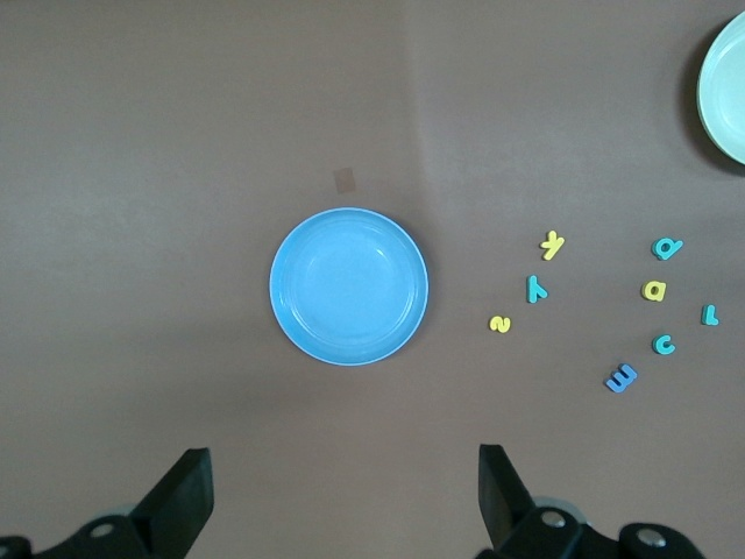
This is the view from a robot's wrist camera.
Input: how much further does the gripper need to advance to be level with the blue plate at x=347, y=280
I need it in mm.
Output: Estimated 418mm.
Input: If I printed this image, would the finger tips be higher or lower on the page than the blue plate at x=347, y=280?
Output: In the image, the finger tips appear lower than the blue plate at x=347, y=280.
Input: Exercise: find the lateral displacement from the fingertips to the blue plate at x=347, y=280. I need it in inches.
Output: It's 1.1in to the left.
